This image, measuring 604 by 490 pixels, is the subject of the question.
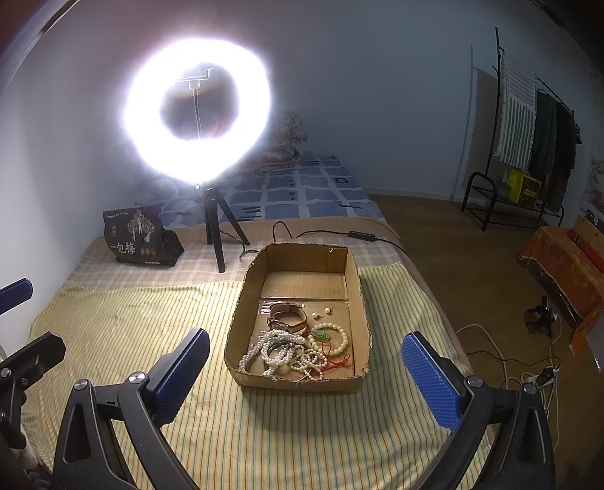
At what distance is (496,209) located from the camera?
1.596 meters

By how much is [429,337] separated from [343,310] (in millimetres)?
156

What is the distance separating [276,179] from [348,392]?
37.93 inches

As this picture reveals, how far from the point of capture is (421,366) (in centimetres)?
8.7

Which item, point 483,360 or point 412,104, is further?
point 412,104

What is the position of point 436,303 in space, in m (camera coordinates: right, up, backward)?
(0.270, -0.086, -0.414)

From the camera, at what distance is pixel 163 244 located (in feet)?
1.495

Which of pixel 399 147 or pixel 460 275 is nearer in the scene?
pixel 460 275

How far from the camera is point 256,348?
0.313 metres

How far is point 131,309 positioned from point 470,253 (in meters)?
1.571

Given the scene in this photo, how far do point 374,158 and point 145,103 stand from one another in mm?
1665

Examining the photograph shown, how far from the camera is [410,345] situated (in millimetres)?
100

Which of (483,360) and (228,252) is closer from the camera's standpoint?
(228,252)

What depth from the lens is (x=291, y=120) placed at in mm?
999

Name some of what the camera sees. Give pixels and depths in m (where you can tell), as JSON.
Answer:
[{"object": "green pendant", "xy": [322, 333], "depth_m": 0.336}, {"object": "shallow cardboard box", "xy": [242, 320], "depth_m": 0.320}, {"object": "bed", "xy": [113, 328], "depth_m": 0.330}, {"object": "cream bead bracelet", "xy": [344, 337]}, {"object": "clothes rack", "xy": [529, 150]}, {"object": "brown bangle", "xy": [289, 316]}]

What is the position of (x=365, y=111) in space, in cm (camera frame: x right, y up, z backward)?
(45.3, 109.8, -139.5)

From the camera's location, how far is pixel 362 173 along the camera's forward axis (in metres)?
1.695

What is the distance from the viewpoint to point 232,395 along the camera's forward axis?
0.264 meters
